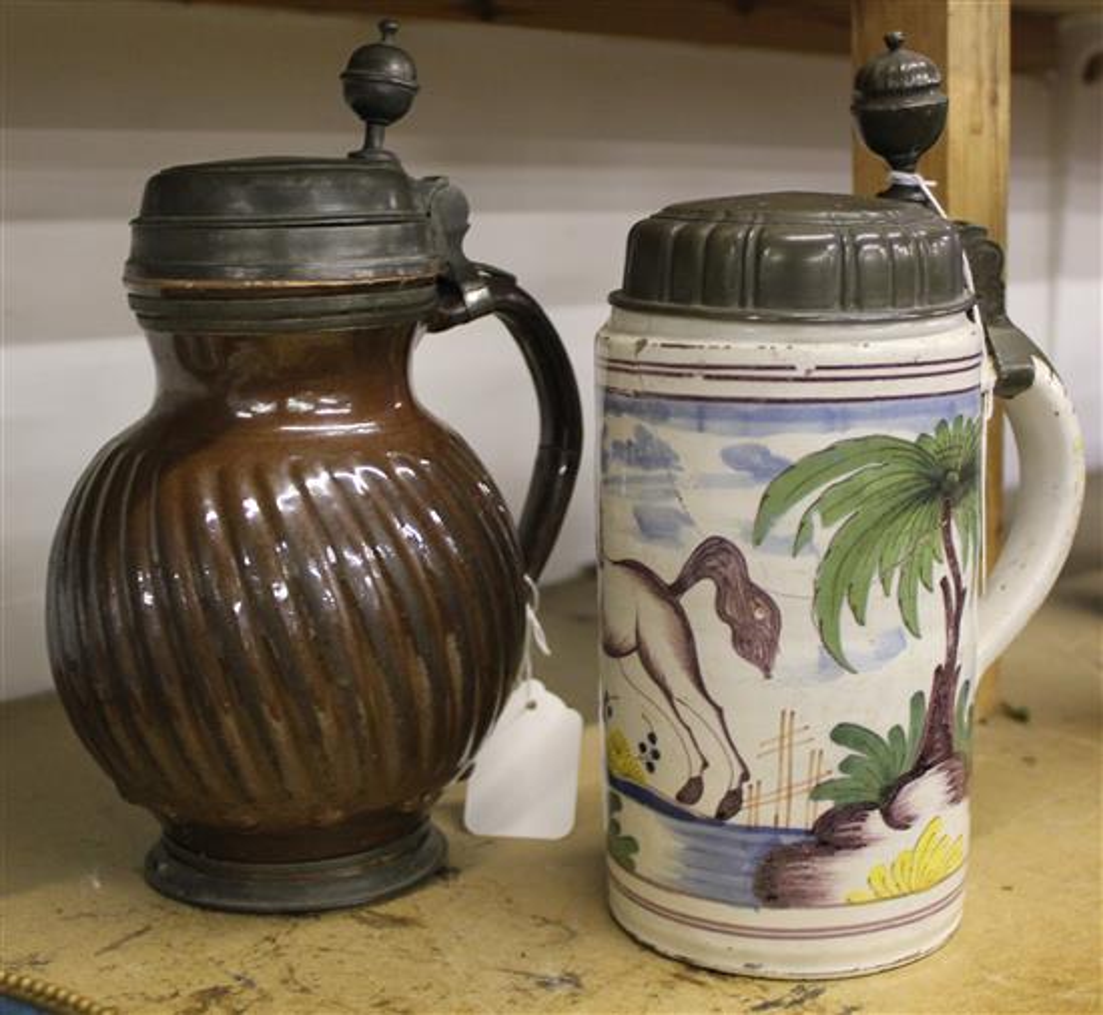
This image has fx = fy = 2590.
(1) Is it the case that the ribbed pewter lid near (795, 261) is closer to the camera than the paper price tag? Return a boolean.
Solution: true
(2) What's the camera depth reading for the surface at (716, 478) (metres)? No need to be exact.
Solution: Approximately 0.66 m.
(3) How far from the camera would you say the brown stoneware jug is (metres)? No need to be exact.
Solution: 0.69 m, roughly.
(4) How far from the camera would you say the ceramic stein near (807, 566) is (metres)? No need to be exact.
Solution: Roughly 0.66 m.
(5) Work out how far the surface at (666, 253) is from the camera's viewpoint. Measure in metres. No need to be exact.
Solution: That's 0.67 m.
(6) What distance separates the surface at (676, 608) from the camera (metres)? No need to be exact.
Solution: Roughly 0.67 m from the viewpoint.
